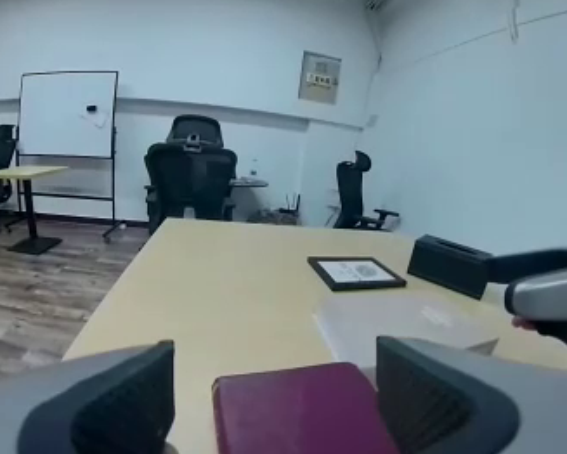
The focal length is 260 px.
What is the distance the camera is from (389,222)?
2.483 metres

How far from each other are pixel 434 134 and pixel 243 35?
2128 millimetres

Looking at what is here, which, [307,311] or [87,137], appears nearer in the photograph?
[307,311]

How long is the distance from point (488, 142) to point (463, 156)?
21.8cm

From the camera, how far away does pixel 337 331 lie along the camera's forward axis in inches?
13.83

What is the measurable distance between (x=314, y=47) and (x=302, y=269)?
2.826 meters

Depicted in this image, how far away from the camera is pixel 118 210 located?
8.766ft

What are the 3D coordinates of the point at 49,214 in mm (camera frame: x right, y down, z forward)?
(-2809, -129, 2491)

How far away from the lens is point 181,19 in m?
2.152

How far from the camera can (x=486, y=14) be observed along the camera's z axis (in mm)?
1263

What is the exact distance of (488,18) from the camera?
1.260 meters

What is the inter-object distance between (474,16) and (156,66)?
2.897m

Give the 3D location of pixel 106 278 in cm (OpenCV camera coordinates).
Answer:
(-131.2, 39.4, 170.6)

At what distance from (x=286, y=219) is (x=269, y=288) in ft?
7.709

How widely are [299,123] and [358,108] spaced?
0.722 meters

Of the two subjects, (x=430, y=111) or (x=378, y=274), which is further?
(x=430, y=111)

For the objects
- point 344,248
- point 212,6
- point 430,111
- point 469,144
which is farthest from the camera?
point 212,6

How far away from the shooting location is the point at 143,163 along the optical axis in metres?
2.589

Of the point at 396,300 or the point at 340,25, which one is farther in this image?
the point at 340,25

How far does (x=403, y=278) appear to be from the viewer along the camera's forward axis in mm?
633

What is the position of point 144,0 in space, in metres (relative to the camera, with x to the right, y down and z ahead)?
(-1.453, -2.380, 1.992)

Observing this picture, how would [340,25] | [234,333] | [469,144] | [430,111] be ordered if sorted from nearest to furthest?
[234,333] → [469,144] → [430,111] → [340,25]

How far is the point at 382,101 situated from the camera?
2576 millimetres
